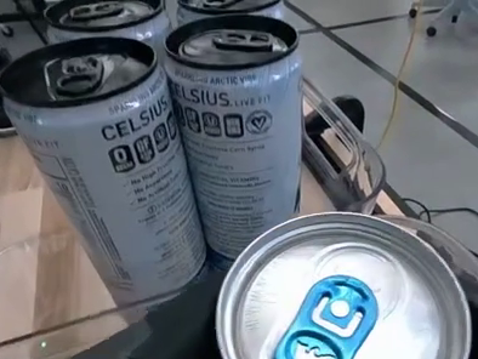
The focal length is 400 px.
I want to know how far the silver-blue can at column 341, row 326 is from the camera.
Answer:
Around 3.2 in
